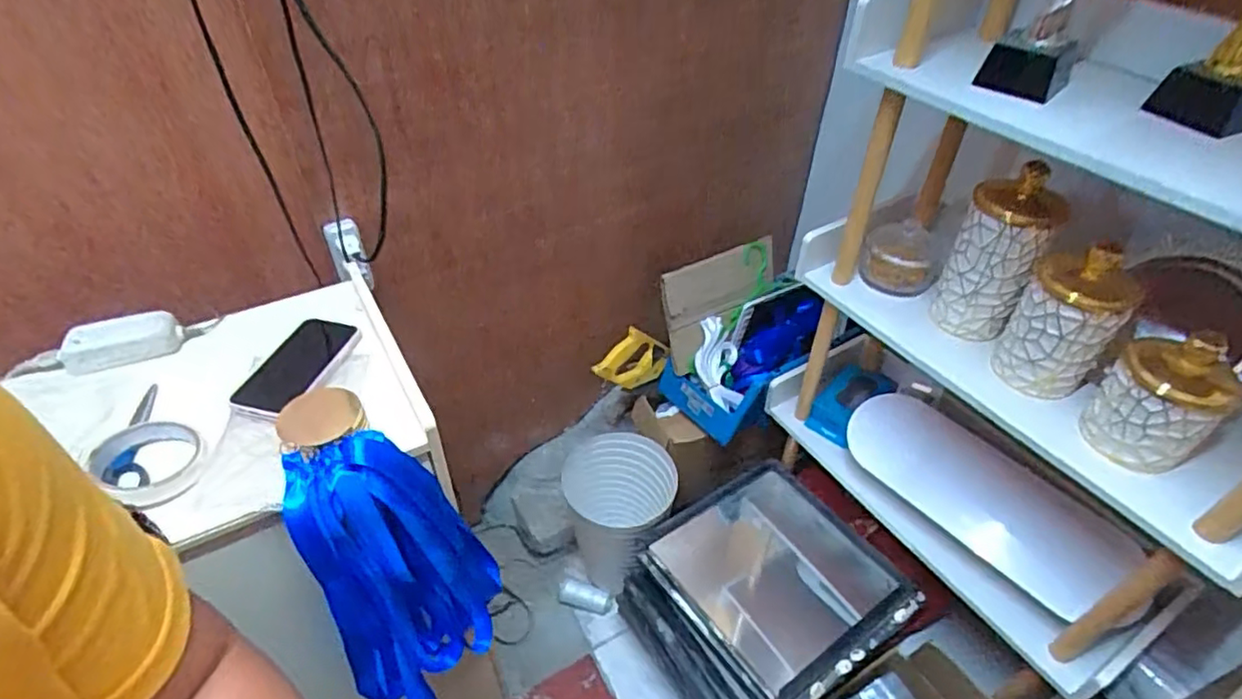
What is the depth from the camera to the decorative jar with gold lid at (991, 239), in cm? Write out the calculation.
Edge pixels: (1045, 161), (944, 331)
Physical size parallel to the image plane ~ 25.2 cm
Size in the image = sqrt((1045 - 944)**2 + (331 - 161)**2) = 198 px
Focal length ~ 640 px
Depth = focal length * physical size / size in the image = 640 * 25.2 / 198 = 81.5 cm
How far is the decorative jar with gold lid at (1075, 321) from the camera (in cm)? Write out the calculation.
Edge pixels: (1117, 244), (1011, 388)
Physical size parallel to the image plane ~ 20.9 cm
Size in the image = sqrt((1117 - 1011)**2 + (388 - 244)**2) = 179 px
Depth = focal length * physical size / size in the image = 640 * 20.9 / 179 = 74.7 cm
